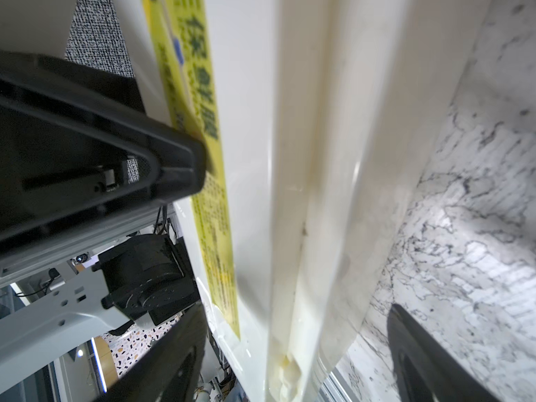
Operator: Do we move right or left to line up with the yellow label at pixel [172, 1]?
1. right
2. left
Robot: 2
Operator: What's the depth of the yellow label at pixel [172, 1] in this frame?
1. 3 centimetres
2. 4 centimetres
3. 6 centimetres
Robot: 3
Operator: I want to point straight at the yellow label at pixel [172, 1]. In my camera view, up or down?
1. up
2. down
Robot: 1
